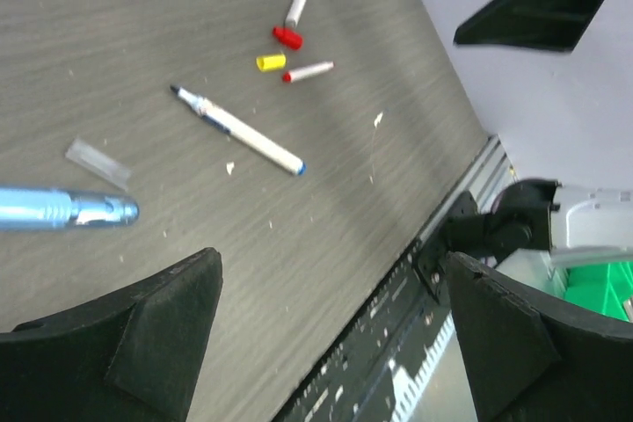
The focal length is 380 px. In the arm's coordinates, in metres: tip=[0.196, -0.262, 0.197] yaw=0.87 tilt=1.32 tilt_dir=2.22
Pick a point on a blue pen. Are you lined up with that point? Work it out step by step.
Blue pen: pixel (3, 207)
Where the gripper would land if it went straight down: (171, 303)
Offset right in the image ≈ -0.107 m
Offset up in the image ≈ 0.043 m
Image right, in the arm's axes = (cos(yaw), sin(yaw)) = (cos(0.87), sin(0.87)) = (0.645, 0.764)
Image up, in the arm's axes = (-sin(yaw), cos(yaw)) = (-0.764, 0.645)
Move = offset right × image right + offset up × image up = -0.107 × (0.645, 0.764) + 0.043 × (-0.764, 0.645) = (-0.102, -0.054) m
Goal = tip + move = (0.196, -0.262) + (-0.102, -0.054) = (0.094, -0.316) m
Distance to move = √((-0.102)² + (-0.054)²) = 0.115 m
Lined up (within 0.02 m)? 0.115 ≥ 0.02, so no
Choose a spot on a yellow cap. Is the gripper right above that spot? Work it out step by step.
Yellow cap: pixel (270, 63)
Where the gripper would land if it went straight down: (171, 303)
Offset right in the image ≈ 0.054 m
Offset up in the image ≈ 0.240 m
Image right, in the arm's axes = (cos(yaw), sin(yaw)) = (cos(0.87), sin(0.87)) = (0.645, 0.764)
Image up, in the arm's axes = (-sin(yaw), cos(yaw)) = (-0.764, 0.645)
Move = offset right × image right + offset up × image up = 0.054 × (0.645, 0.764) + 0.240 × (-0.764, 0.645) = (-0.149, 0.196) m
Goal = tip + move = (0.196, -0.262) + (-0.149, 0.196) = (0.047, -0.066) m
Distance to move = √((-0.149)² + 0.196²) = 0.246 m
Lined up (within 0.02 m)? 0.246 ≥ 0.02, so no
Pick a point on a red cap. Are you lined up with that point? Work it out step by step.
Red cap: pixel (291, 40)
Where the gripper would land if it went straight down: (171, 303)
Offset right in the image ≈ 0.073 m
Offset up in the image ≈ 0.280 m
Image right, in the arm's axes = (cos(yaw), sin(yaw)) = (cos(0.87), sin(0.87)) = (0.645, 0.764)
Image up, in the arm's axes = (-sin(yaw), cos(yaw)) = (-0.764, 0.645)
Move = offset right × image right + offset up × image up = 0.073 × (0.645, 0.764) + 0.280 × (-0.764, 0.645) = (-0.167, 0.236) m
Goal = tip + move = (0.196, -0.262) + (-0.167, 0.236) = (0.029, -0.026) m
Distance to move = √((-0.167)² + 0.236²) = 0.289 m
Lined up (within 0.02 m)? 0.289 ≥ 0.02, so no
